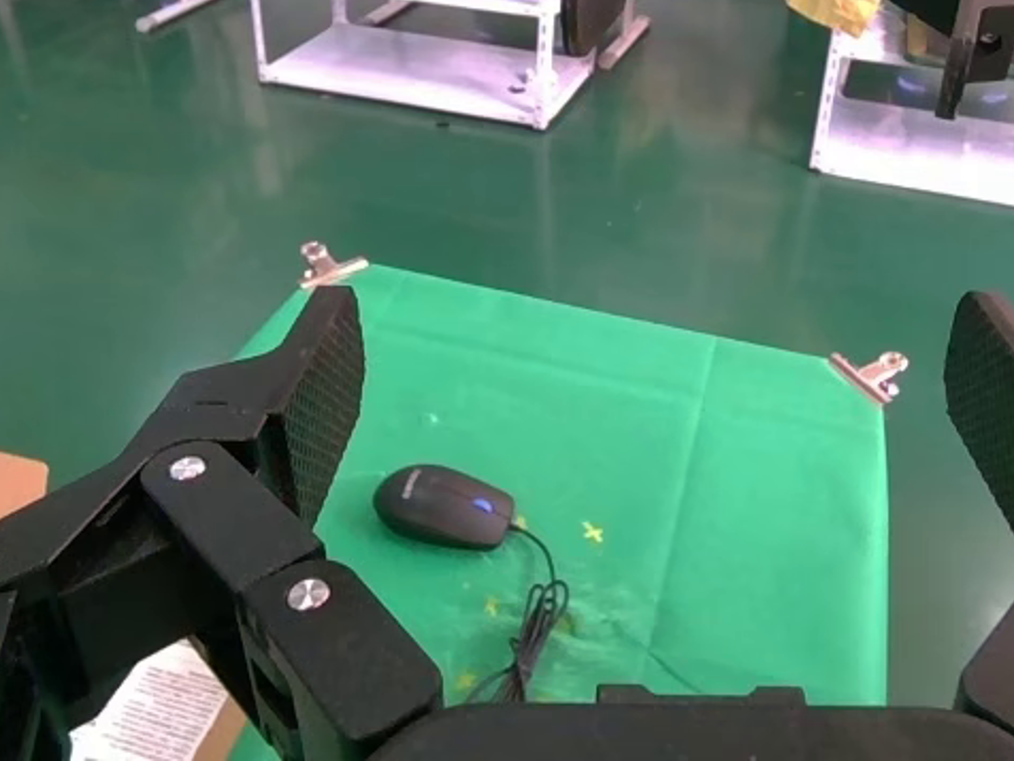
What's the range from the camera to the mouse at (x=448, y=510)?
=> 71.3cm
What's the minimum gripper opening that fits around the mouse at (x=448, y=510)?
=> 5.6cm
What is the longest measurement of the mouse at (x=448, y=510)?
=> 10.7cm
